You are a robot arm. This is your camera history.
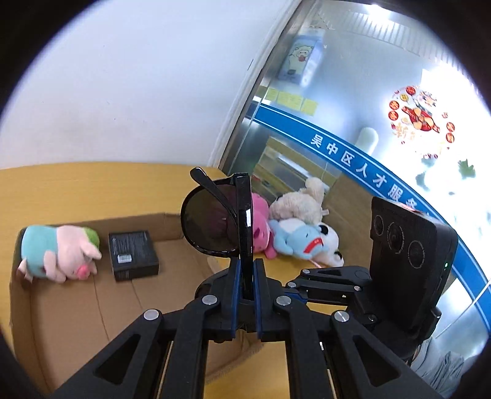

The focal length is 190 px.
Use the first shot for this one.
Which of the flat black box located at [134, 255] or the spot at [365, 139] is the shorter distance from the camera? the flat black box located at [134, 255]
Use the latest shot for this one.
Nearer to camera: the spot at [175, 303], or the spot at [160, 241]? the spot at [175, 303]
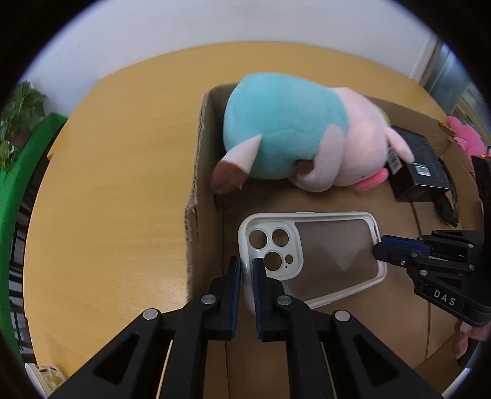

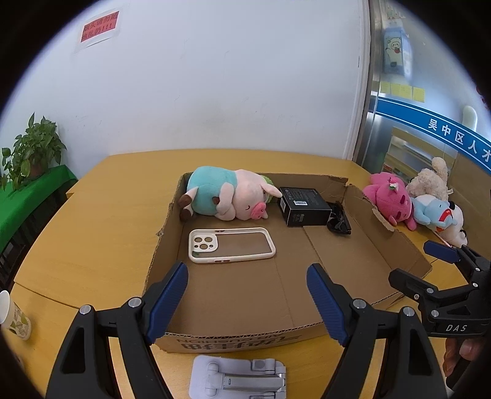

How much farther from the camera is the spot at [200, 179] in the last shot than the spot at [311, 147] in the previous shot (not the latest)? 0.222m
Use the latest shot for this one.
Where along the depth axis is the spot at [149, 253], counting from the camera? 0.306m
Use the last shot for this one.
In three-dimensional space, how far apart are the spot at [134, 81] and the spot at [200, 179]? 0.730m
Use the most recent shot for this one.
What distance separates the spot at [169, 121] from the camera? 0.750m
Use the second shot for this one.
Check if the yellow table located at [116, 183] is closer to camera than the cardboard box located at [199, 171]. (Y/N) N
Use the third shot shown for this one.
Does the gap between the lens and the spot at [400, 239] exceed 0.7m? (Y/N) N
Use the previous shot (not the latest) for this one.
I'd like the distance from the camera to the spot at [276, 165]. 0.136m
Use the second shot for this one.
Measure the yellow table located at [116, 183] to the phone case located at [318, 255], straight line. 0.260m
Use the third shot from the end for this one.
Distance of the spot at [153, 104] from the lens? 0.626m
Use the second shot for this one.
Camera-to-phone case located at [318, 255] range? 0.165m
